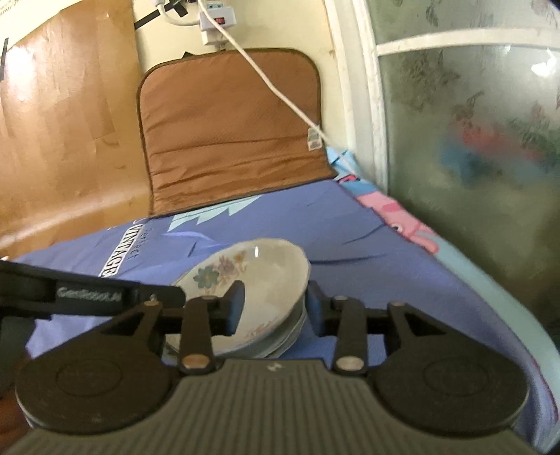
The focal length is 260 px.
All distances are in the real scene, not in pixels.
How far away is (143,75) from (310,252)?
473 millimetres

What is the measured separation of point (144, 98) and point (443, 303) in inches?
22.17

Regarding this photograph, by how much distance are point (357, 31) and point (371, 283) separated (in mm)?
516

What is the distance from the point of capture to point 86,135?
44.0 centimetres

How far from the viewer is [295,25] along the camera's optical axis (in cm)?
44.1

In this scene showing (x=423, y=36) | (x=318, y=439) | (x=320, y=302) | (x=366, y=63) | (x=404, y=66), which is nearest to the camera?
(x=318, y=439)

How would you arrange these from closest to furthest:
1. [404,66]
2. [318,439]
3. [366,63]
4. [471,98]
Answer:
[318,439] → [471,98] → [404,66] → [366,63]

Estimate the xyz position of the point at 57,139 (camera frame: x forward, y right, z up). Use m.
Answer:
(0.420, -0.487, 0.194)

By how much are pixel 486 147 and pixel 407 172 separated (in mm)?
220

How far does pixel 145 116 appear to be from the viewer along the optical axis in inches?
17.67

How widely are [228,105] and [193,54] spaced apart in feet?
0.453

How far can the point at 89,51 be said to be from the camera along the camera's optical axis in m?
0.356

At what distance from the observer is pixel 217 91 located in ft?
1.493

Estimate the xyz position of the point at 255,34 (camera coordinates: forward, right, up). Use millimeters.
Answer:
(433, -35, 391)

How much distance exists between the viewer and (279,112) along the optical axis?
49.9 cm

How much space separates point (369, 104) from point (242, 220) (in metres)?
0.380

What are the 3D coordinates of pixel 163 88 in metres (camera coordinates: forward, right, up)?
(0.432, -0.212, 0.266)

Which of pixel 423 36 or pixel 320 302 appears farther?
pixel 423 36

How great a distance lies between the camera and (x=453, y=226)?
394mm

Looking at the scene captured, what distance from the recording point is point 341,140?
1.855 ft

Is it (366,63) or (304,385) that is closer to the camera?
(304,385)

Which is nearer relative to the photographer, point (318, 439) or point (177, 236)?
point (318, 439)

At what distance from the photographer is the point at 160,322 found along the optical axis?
0.244 feet
